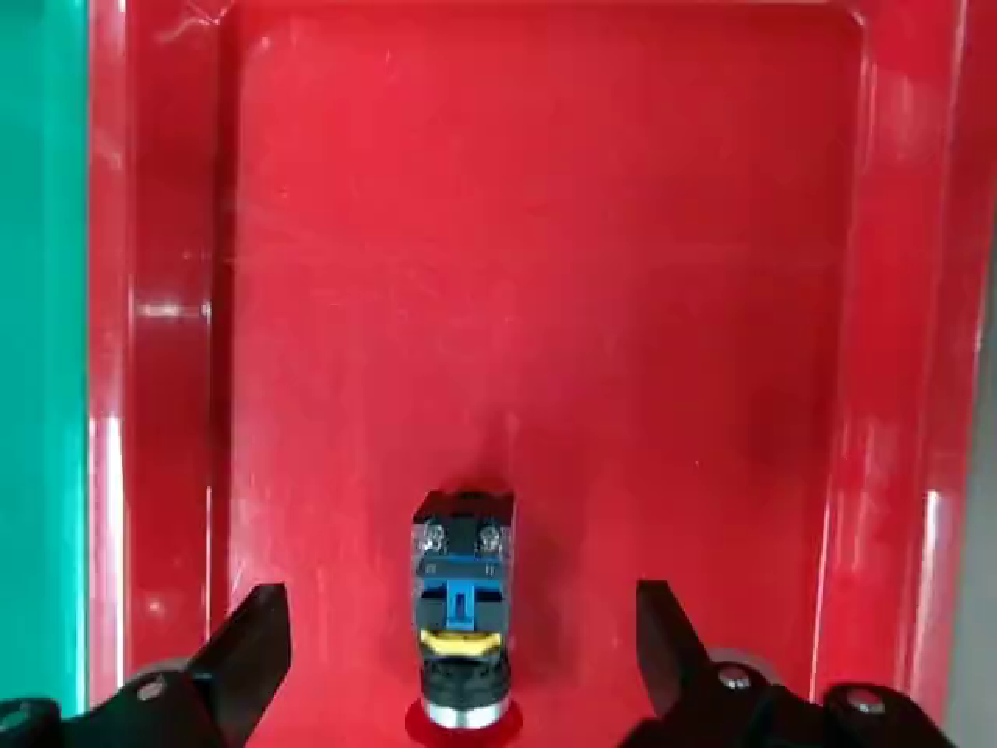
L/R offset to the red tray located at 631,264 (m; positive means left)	-0.052
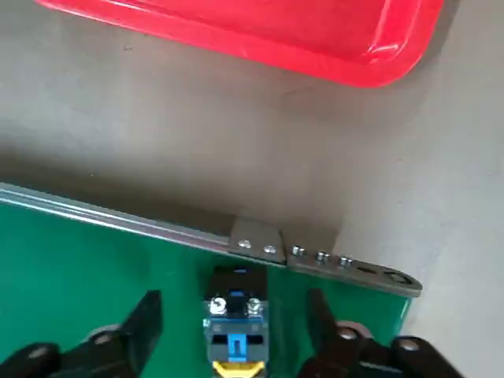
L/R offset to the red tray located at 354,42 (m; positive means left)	-0.077
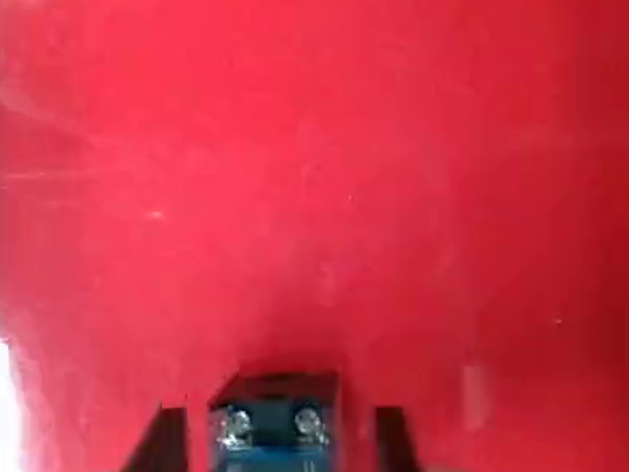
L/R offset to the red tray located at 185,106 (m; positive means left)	0.030
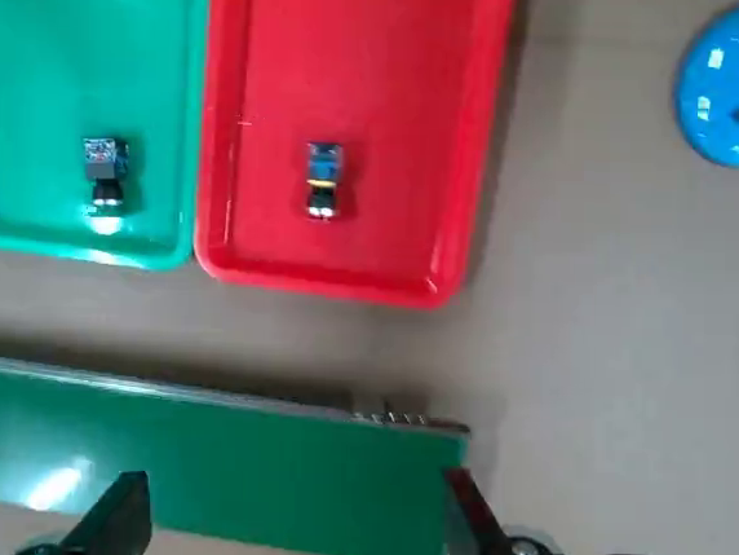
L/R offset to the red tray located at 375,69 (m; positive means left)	-0.053
